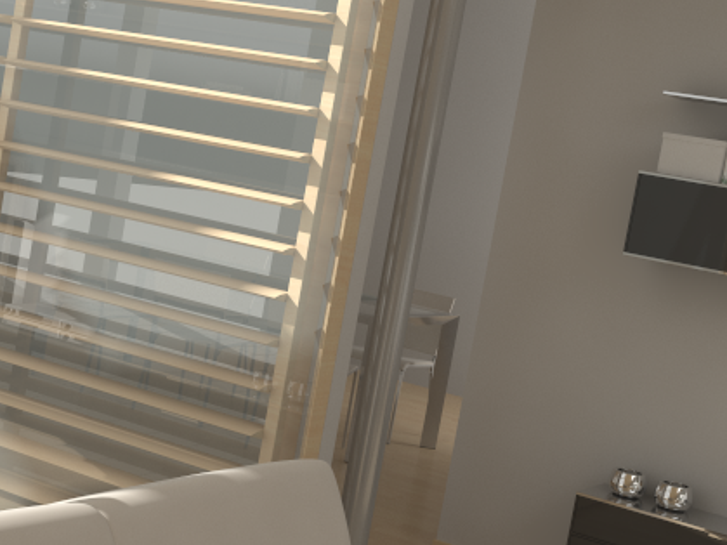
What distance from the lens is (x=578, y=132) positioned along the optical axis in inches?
239

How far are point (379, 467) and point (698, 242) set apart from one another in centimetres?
138

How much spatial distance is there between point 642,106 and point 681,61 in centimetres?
22

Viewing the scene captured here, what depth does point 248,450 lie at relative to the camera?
483cm

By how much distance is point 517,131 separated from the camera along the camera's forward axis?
6.18 m

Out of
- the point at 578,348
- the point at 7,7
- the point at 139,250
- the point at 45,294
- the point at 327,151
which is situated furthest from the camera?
the point at 578,348

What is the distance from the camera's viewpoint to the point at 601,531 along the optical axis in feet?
18.7

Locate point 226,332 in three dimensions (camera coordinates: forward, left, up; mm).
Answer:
(4580, 410, -179)

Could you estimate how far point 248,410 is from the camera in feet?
15.7

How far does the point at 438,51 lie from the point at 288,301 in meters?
1.10

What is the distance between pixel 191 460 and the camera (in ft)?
14.9

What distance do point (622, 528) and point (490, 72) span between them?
5.26 m

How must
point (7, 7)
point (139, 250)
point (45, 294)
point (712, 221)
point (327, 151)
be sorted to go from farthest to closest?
point (712, 221), point (327, 151), point (139, 250), point (45, 294), point (7, 7)

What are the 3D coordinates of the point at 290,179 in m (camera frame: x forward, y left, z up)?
(4.72, 0.23, 0.29)

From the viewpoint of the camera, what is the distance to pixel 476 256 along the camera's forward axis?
1043 cm

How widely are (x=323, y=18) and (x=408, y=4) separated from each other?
0.53m

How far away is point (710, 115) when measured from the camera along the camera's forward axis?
5.81 meters

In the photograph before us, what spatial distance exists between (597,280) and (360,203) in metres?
1.30

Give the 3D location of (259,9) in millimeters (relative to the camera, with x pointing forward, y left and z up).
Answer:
(4399, 299, 754)

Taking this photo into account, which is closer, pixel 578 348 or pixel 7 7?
pixel 7 7

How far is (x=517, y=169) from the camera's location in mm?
6183

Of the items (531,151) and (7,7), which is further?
(531,151)

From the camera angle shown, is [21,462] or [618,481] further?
[618,481]
